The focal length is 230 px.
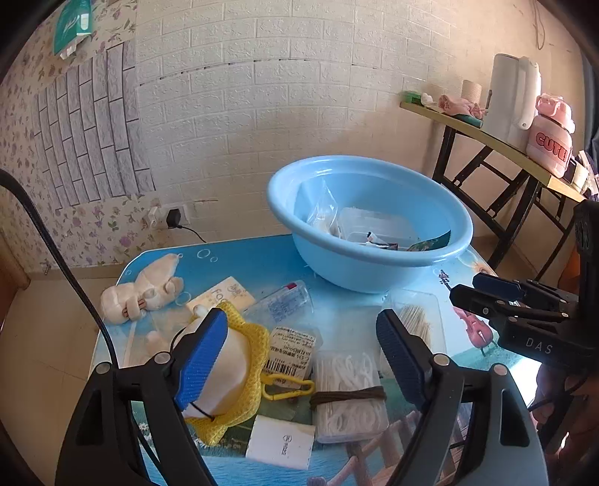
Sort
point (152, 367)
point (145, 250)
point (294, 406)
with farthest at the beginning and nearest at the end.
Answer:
1. point (145, 250)
2. point (294, 406)
3. point (152, 367)

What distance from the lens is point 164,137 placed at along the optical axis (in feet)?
1.944

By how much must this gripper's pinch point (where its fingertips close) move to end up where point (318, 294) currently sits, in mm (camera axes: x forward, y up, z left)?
(127, -15, -20)

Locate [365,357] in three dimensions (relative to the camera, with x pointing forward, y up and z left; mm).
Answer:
(174, -91, -55)

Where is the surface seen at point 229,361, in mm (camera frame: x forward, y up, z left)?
(134, -74, 47)

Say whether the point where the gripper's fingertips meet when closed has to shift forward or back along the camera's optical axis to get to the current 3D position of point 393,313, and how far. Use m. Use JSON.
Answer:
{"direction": "back", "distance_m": 0.026}

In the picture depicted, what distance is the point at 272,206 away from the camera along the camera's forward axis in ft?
0.723

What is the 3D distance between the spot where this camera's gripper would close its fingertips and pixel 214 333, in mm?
52

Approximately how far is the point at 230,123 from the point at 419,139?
686mm

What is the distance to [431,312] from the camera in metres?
0.234

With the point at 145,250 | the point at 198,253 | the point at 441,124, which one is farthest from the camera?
the point at 145,250

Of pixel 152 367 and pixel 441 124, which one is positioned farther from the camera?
pixel 441 124

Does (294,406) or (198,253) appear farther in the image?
(198,253)

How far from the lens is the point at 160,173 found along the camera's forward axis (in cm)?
67.0

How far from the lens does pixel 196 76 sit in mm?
487

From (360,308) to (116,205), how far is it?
0.968 m

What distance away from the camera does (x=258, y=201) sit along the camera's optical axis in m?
0.822

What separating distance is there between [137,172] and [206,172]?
0.276 meters

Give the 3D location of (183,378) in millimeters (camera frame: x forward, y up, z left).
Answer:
(63, -45, 41)

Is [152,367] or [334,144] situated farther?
[334,144]

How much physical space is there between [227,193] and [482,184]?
1110mm

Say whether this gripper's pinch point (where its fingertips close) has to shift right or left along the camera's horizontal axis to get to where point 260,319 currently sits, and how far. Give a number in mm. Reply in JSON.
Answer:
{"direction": "left", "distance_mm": 36}

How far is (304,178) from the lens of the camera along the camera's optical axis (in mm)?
319

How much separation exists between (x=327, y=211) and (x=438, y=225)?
0.545 feet

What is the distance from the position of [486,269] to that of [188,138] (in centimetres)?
84.5

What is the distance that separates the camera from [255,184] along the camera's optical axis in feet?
2.532

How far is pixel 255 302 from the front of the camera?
0.725ft
